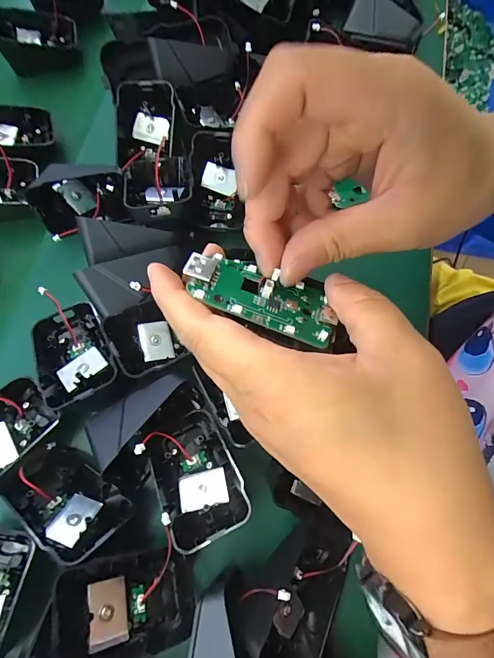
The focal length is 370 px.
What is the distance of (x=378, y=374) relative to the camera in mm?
119

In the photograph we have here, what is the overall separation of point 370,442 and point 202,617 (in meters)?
0.14

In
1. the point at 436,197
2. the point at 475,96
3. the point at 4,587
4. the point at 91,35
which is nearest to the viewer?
the point at 436,197

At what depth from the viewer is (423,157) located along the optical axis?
0.13 meters

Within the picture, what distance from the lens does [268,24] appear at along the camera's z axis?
301 millimetres

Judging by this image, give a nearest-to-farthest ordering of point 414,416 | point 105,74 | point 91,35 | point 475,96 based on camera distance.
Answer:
point 414,416 < point 105,74 < point 91,35 < point 475,96

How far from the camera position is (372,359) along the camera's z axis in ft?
0.41

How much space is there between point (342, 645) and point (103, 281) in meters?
0.24

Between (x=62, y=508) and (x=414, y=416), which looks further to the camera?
(x=62, y=508)

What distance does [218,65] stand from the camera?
11.40 inches

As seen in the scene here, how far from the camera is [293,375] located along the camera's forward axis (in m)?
0.12

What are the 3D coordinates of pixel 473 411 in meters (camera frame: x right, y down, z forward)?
(0.143, 0.052, 0.232)

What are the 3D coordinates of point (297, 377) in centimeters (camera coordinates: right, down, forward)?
(1.6, 1.5, 11.8)

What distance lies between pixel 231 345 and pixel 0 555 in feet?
0.66

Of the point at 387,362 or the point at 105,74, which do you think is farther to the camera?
the point at 105,74

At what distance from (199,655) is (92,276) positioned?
8.29 inches

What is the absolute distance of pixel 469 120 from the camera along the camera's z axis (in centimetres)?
13.3

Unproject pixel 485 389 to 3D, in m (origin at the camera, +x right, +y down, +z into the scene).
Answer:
(0.147, 0.037, 0.227)

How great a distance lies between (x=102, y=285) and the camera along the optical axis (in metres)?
0.23

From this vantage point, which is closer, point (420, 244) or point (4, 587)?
point (420, 244)

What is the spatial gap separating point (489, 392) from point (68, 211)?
308 millimetres

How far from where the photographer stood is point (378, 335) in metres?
0.13
